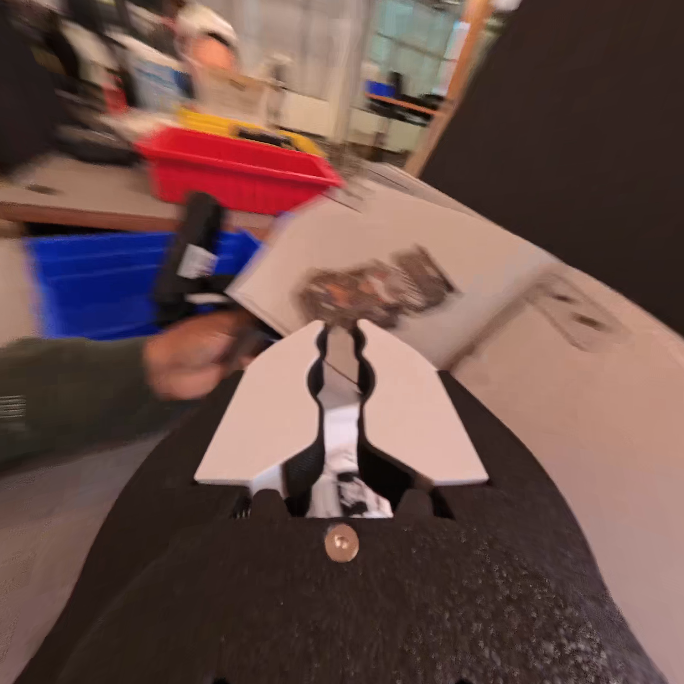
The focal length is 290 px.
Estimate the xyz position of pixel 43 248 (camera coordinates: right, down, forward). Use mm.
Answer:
(-390, -122, 375)

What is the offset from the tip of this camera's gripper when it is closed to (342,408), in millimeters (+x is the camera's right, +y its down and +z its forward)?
(1, 99, 251)

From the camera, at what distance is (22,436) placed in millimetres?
223

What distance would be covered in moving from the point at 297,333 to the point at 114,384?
20.9cm

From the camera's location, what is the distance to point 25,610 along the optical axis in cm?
20.6

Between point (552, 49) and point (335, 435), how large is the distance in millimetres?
372

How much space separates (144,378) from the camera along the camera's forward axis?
23.8cm

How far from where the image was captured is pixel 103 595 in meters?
0.047

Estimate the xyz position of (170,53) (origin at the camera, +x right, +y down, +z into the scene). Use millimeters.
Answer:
(-958, -1607, 1599)

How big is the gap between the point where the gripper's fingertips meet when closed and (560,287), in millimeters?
118

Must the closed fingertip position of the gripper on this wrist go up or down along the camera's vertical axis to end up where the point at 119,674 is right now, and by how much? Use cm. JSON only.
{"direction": "down", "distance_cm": 5.1}

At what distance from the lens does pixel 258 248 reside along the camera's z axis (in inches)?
19.56

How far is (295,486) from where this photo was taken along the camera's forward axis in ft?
0.232

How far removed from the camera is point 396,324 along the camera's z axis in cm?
20.2

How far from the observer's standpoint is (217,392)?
8.6cm

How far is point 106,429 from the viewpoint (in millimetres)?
253

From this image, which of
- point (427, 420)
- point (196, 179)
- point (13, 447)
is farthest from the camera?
point (196, 179)

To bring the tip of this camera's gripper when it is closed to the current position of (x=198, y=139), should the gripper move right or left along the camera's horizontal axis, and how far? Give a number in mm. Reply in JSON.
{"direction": "left", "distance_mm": 370}

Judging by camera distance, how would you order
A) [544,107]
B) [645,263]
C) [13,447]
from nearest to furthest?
1. [645,263]
2. [544,107]
3. [13,447]

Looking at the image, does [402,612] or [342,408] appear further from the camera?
[342,408]

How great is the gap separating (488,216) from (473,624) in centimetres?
20.9

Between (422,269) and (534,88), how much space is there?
0.408 feet

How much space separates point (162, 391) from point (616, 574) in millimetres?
301

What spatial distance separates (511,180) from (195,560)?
0.232 meters

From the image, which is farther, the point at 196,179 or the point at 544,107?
the point at 196,179

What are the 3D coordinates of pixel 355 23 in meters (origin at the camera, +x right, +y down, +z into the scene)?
(0.217, -5.321, 4.797)

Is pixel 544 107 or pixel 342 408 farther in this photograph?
pixel 342 408
